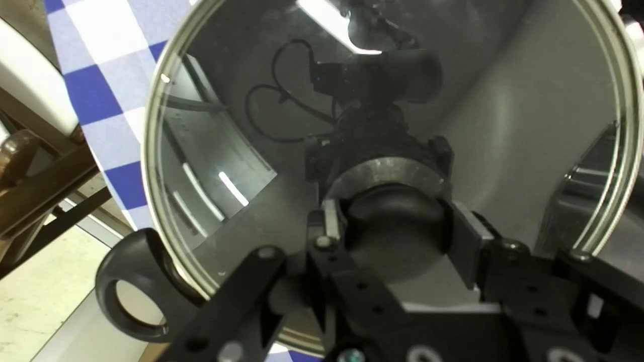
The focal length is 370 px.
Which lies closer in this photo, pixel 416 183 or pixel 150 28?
pixel 416 183

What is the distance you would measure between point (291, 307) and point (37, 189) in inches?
22.87

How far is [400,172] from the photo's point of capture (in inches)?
6.20

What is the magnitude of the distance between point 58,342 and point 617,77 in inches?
39.26

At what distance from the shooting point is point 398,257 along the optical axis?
155 millimetres

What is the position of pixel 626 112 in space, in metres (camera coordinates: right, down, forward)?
(0.141, -0.032, 0.171)

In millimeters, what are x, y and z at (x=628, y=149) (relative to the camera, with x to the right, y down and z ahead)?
(145, -16, 176)

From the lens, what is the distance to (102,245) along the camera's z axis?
49.36 inches

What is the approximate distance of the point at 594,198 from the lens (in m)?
0.190

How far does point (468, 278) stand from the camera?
0.465ft

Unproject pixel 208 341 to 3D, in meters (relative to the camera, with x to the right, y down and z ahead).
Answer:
(-0.026, 0.036, 0.084)

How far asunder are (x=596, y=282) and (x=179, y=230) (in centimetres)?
18.8

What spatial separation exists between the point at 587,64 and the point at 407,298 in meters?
0.141

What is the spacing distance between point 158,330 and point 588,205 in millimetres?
271

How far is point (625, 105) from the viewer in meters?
0.170

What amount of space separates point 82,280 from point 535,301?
1574mm

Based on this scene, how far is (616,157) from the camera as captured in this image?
18.1cm

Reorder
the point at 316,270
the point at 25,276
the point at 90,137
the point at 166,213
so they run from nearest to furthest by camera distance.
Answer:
the point at 316,270
the point at 166,213
the point at 90,137
the point at 25,276

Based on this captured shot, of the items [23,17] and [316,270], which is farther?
[23,17]

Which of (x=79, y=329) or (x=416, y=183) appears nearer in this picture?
(x=416, y=183)

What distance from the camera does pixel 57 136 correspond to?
614 mm

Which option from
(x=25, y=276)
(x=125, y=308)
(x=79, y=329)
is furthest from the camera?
(x=25, y=276)

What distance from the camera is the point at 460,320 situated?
94mm
